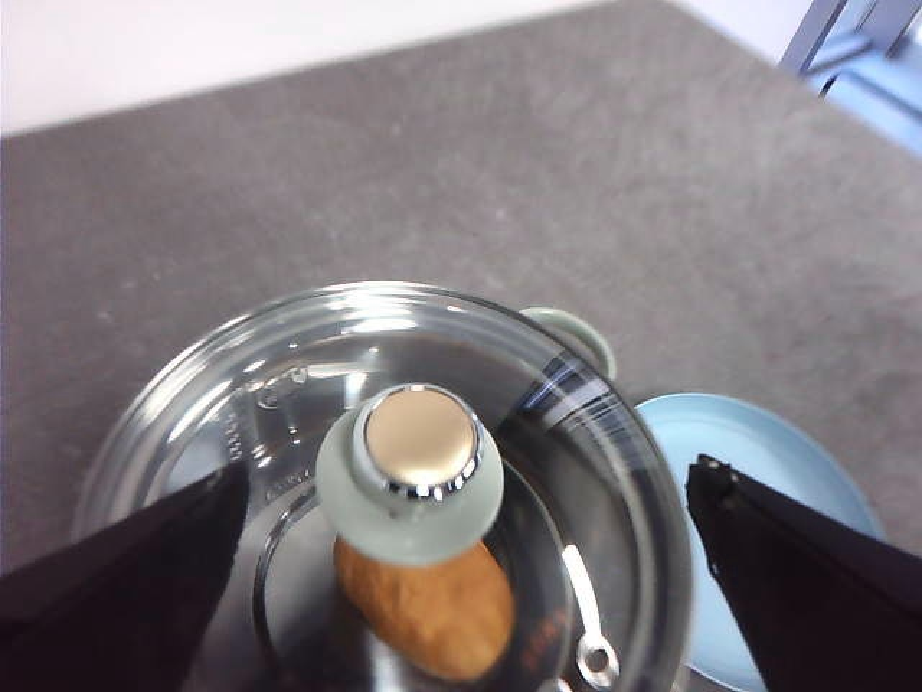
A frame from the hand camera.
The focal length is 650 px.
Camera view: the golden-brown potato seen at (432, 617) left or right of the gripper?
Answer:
left
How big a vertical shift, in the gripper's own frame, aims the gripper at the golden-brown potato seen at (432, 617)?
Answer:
5 inches down
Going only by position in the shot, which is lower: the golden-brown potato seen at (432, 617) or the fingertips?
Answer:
the golden-brown potato seen at (432, 617)
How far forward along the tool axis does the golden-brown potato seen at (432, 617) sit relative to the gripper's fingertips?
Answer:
about 4 inches
